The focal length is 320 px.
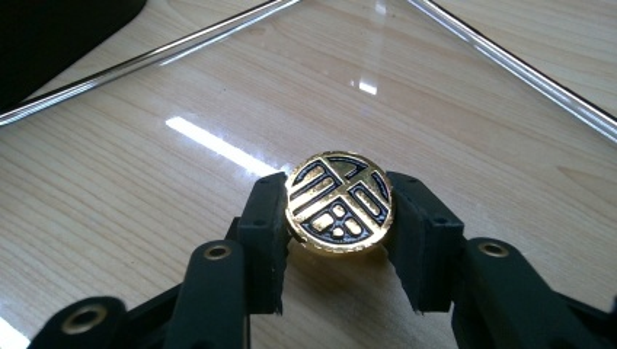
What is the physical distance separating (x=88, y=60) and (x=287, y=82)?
0.338 ft

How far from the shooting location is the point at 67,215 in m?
0.119

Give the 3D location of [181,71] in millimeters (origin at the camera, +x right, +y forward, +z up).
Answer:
(-63, 156, 51)

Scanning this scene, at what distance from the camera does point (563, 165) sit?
132 mm

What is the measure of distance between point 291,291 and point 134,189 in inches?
2.91

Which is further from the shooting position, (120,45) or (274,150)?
(120,45)

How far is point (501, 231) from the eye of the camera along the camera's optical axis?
0.118 meters

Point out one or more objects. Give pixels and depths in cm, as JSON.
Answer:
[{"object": "round embossed token", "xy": [338, 202], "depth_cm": 8.8}]

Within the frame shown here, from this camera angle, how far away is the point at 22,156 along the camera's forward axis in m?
0.132

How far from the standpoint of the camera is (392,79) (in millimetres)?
156

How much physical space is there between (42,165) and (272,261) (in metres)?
0.120

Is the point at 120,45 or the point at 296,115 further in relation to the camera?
the point at 120,45

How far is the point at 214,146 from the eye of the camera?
13.5cm

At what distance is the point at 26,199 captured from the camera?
0.122m

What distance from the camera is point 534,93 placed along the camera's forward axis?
15.2 cm

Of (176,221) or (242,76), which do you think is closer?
(176,221)

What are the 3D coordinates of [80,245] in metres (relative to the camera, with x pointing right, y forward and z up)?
(-0.082, 0.114, -0.026)

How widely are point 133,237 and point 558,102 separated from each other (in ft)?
0.639
